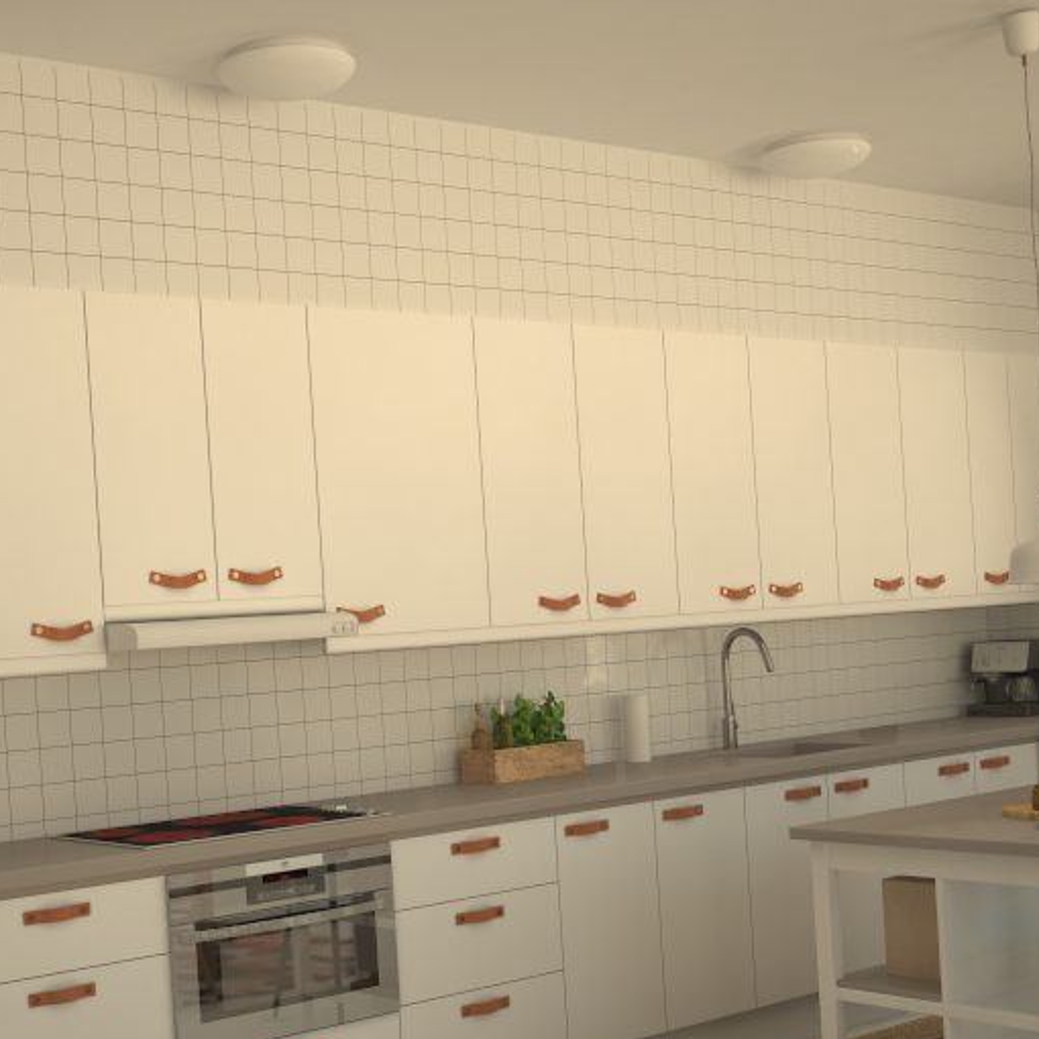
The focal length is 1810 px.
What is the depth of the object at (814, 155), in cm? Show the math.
Edge pixels: (757, 162), (871, 150)
True span ≈ 37.1 cm
Apparent span = √((871 − 757)² + (162 − 150)²) = 115 px
Depth = focal length × true span / apparent span = 1810 × 37.1 / 115 = 583.9 cm
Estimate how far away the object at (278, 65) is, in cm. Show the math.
Edge pixels: (217, 68), (354, 68)
True span ≈ 34.9 cm
Apparent span = 354 − 217 = 137 px
Depth = focal length × true span / apparent span = 1810 × 34.9 / 137 = 461.1 cm
